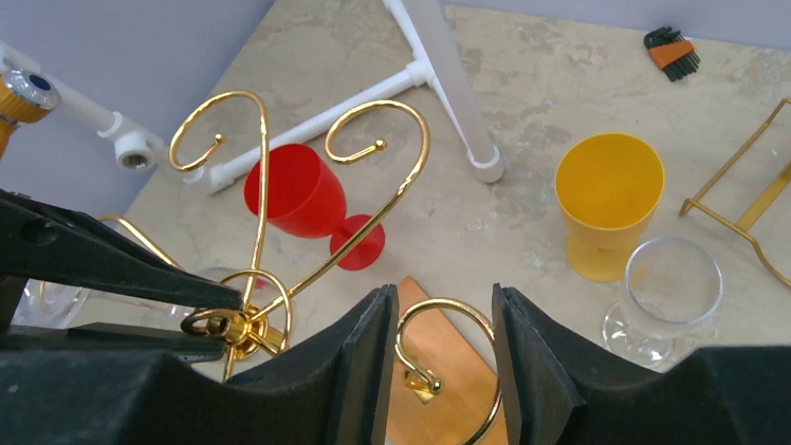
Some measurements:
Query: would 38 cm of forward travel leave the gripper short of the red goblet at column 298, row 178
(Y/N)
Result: N.
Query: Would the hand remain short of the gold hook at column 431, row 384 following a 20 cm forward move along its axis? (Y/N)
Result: N.
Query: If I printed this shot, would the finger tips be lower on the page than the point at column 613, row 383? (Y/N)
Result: N.
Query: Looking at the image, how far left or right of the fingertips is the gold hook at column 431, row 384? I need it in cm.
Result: left by 1.7
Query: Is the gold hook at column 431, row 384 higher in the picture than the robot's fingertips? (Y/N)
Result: N.
